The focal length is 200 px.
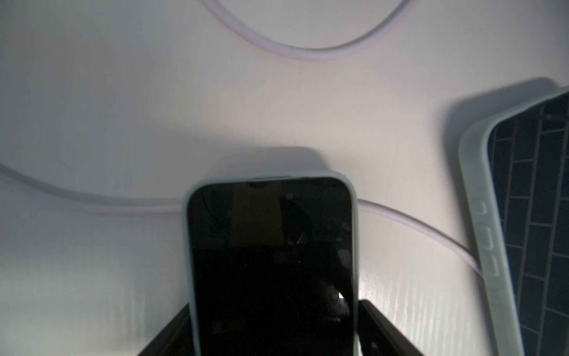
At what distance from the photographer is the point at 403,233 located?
0.101 m

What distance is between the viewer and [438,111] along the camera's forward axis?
98mm

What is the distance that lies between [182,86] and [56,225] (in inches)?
3.09

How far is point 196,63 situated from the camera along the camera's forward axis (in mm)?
87

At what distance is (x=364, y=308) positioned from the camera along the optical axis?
3.05 inches

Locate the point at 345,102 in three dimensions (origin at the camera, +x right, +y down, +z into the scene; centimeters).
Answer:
(3.2, -3.9, 9.4)

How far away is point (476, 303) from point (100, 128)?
203 mm

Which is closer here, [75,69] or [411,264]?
[75,69]

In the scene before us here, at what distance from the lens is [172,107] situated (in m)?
0.087

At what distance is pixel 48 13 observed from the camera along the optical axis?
8.0 cm

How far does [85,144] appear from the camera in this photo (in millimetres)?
85

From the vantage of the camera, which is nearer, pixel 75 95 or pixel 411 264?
pixel 75 95

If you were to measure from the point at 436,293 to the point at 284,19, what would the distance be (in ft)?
0.487

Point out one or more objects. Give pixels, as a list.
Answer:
- white charging cable (116, 207)

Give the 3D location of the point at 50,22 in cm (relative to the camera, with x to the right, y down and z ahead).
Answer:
(-9.1, -6.4, 8.0)

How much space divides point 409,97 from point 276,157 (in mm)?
71

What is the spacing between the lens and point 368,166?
0.319ft
